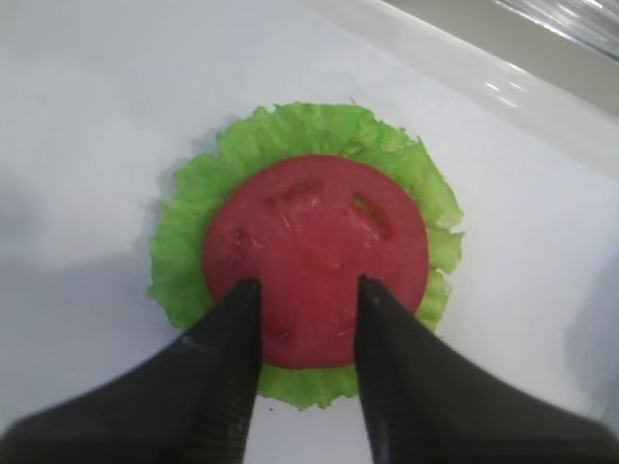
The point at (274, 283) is 3.7 centimeters above the tabletop.
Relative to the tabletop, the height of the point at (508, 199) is 0.0 centimeters.
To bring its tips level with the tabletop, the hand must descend 8.0 centimeters.
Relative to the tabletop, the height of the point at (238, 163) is 1.9 centimeters.
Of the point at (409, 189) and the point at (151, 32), the point at (151, 32) is lower.
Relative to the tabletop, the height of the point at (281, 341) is 3.5 centimeters.
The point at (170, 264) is 1.7 centimeters above the tabletop.
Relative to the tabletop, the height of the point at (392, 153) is 2.2 centimeters.
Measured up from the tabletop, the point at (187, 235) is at 1.7 centimeters.
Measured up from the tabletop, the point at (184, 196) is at 1.7 centimeters.
